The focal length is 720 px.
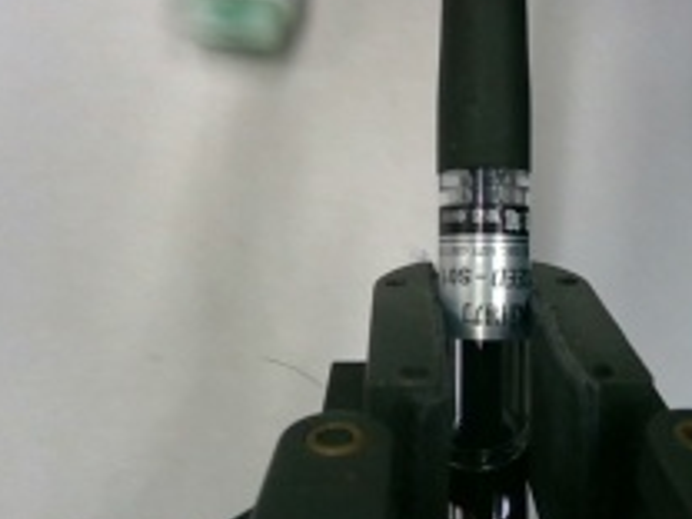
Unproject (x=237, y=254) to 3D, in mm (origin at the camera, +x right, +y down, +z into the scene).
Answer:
(-23, -1, 162)

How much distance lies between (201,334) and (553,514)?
0.095 meters

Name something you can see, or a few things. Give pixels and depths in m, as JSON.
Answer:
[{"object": "black pen", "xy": [484, 38], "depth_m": 0.099}]

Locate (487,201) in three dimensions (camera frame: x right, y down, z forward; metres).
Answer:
(0.019, -0.008, 0.097)

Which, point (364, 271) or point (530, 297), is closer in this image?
point (530, 297)

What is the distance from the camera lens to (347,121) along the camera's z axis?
0.170m

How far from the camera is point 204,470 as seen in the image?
0.151 meters

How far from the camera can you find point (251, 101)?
6.77 inches

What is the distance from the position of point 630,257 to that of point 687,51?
0.189ft

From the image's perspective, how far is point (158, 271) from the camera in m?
0.162

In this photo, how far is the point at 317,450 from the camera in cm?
6.9

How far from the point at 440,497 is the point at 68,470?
10.2cm

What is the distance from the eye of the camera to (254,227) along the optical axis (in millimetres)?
164

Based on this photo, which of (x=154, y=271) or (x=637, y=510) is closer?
(x=637, y=510)

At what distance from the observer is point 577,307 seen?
93 millimetres

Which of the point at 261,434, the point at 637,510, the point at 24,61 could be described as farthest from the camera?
the point at 24,61

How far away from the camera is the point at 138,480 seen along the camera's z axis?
150mm

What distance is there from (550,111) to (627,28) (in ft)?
0.104
